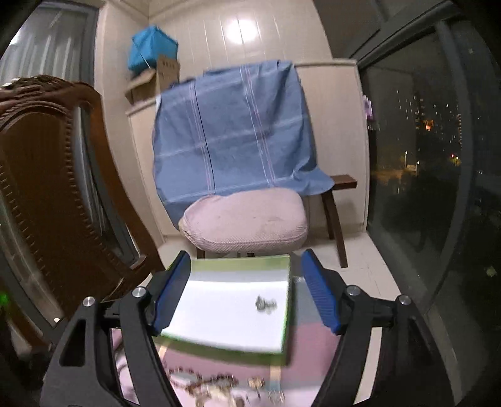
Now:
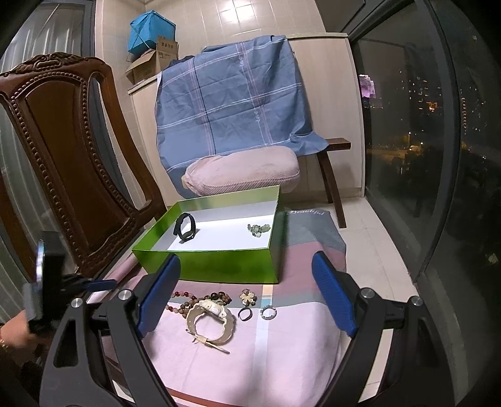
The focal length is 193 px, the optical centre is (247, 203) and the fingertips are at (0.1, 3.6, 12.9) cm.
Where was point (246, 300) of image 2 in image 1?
[254, 385]
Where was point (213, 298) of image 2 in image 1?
[220, 378]
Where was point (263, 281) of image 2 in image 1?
[271, 363]
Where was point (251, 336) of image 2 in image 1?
out of view
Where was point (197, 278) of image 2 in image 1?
[203, 354]
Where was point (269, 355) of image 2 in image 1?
out of view
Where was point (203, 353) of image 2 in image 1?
out of view
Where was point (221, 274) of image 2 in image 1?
[228, 353]
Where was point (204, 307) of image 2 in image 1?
[212, 395]
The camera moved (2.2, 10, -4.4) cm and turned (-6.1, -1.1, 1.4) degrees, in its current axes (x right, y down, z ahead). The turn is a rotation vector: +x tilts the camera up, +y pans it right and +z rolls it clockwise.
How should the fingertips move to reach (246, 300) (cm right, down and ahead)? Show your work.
Same point in image 1: (254, 385)
Lens distortion: too large to triangulate
Depth ≈ 25.0 cm
Right of the camera ≈ -0.1 cm
Down from the camera ≈ 13.8 cm
From the fingertips = (right, down, depth) - fingertips = (-0.1, 13.8, 25.0) - (0.1, 3.6, 12.9) = (-0.2, 10.2, 12.1) cm
Would the fingertips close on that exact spot? no
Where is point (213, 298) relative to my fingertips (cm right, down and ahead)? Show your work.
Same point in image 1: (220, 378)
Lens distortion: too large to triangulate
Depth ≈ 27.0 cm
Right of the camera ≈ -5.3 cm
Down from the camera ≈ 14.7 cm
From the fingertips = (right, down, depth) - fingertips = (-5.3, 14.7, 27.0) - (0.1, 3.6, 12.9) = (-5.4, 11.1, 14.1) cm
Would the fingertips close on that exact spot? no
